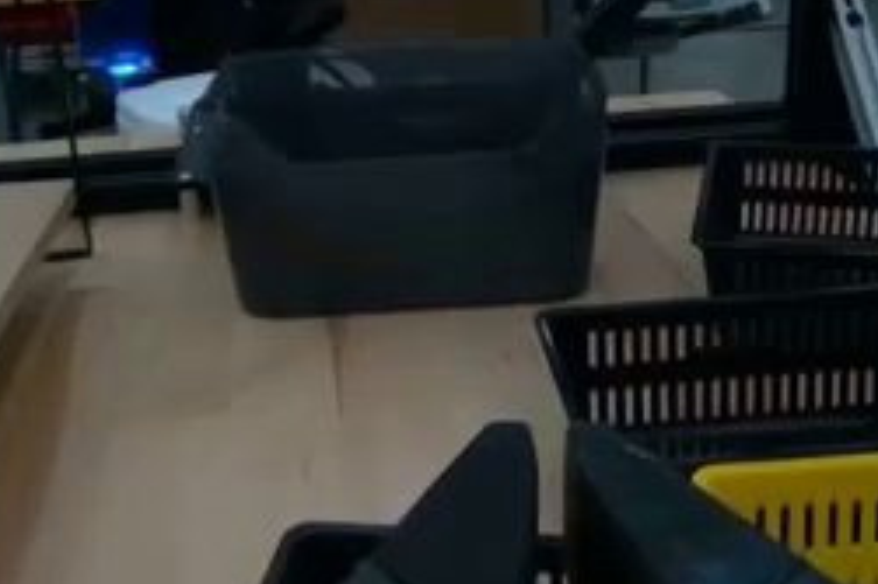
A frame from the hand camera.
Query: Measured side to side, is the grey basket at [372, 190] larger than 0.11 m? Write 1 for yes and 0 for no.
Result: 1
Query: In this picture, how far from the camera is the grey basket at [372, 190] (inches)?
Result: That's 21.1 in.
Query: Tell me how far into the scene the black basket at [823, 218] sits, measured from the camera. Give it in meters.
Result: 0.617 m.
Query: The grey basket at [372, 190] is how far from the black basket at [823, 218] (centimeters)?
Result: 25.3 cm
